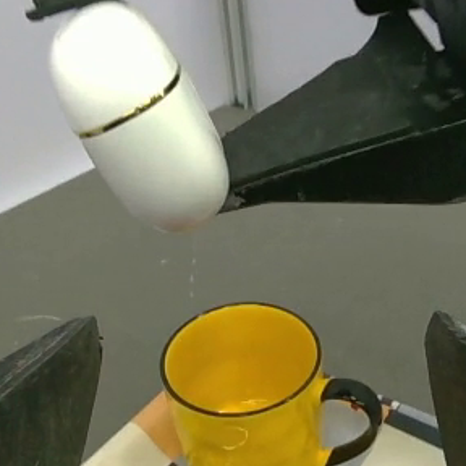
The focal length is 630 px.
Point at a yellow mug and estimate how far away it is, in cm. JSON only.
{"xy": [241, 374], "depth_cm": 40.1}
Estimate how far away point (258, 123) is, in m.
0.162
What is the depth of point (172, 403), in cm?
33.4
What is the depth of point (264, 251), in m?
0.589
